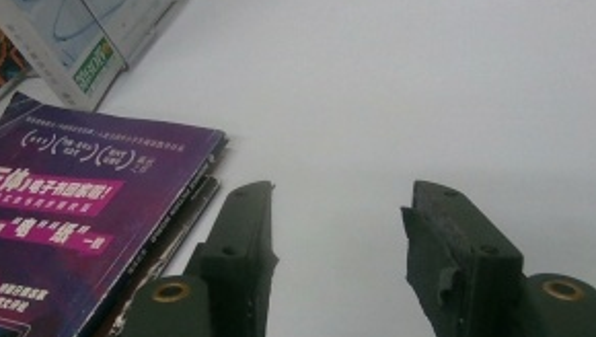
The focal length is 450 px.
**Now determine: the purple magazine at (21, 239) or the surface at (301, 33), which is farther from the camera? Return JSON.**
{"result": "surface at (301, 33)"}

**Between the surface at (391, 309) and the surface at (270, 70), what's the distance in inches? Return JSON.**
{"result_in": 6.7}

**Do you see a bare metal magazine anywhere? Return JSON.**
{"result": false}

